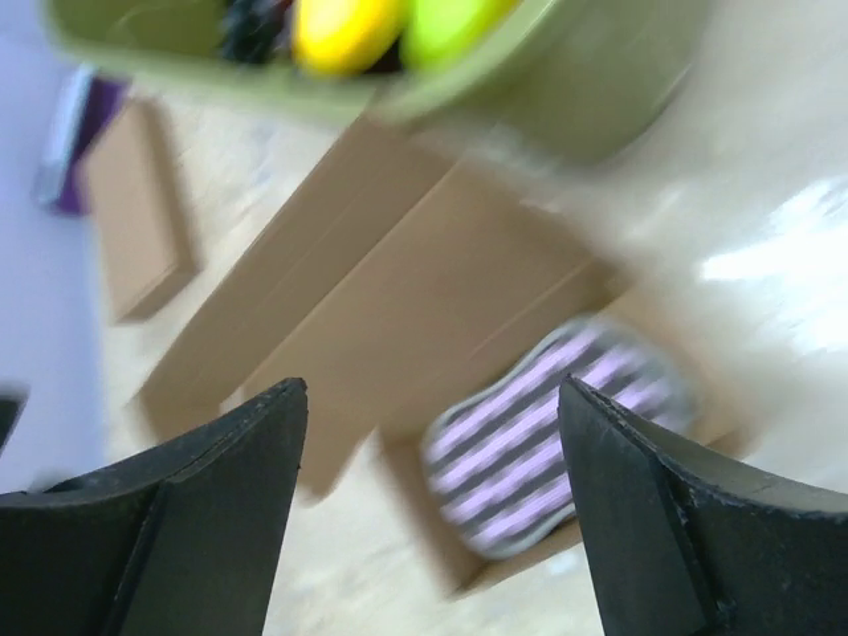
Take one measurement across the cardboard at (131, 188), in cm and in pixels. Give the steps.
Actual size ≈ 20.2 cm
Opposite edges: (115, 119), (159, 307)
Size in pixels = √((159 - 115)² + (307 - 119)²) = 193 px
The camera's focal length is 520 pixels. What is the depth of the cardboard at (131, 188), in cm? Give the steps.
Depth = focal length × actual size / size in pixels = 520 × 20.2 / 193 = 54.4 cm
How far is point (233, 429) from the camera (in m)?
0.102
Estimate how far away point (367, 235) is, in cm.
20.1
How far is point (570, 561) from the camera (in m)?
0.302
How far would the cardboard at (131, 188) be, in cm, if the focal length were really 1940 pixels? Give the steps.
Depth = focal length × actual size / size in pixels = 1940 × 20.2 / 193 = 203.0 cm
